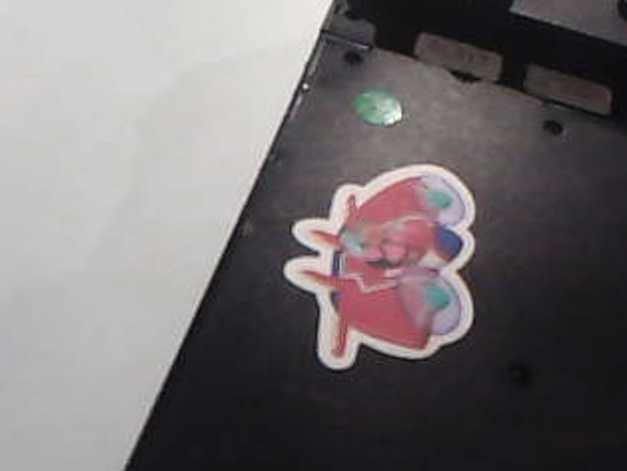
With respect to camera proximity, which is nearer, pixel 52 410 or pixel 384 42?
pixel 52 410

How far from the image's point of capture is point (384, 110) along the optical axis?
0.185 meters

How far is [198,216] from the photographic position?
0.645 feet

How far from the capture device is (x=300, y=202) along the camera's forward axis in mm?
166

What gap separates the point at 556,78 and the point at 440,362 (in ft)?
0.274

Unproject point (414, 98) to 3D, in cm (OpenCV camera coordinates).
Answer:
(2.1, -2.9, 18.9)

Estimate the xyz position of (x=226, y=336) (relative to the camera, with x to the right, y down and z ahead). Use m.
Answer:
(-0.014, 0.016, 0.145)

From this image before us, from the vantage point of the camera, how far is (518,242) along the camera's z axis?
16.8 cm

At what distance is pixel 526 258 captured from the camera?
16.6cm

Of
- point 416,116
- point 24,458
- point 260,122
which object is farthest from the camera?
point 260,122

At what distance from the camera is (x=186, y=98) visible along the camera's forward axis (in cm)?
21.8

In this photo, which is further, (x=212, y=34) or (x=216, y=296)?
(x=212, y=34)

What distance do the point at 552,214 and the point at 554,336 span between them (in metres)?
0.029

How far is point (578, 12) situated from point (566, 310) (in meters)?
0.077

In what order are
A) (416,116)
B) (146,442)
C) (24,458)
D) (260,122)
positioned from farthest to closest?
(260,122), (416,116), (24,458), (146,442)

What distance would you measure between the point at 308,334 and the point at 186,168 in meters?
0.070

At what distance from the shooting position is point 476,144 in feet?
0.601

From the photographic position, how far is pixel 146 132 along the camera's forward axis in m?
0.209

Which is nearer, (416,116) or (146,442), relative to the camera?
(146,442)

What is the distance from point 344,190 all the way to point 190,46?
3.19 inches

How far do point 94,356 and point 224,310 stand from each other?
0.120ft

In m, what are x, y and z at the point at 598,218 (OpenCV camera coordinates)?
(0.056, -0.003, 0.176)

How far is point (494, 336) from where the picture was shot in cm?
15.3
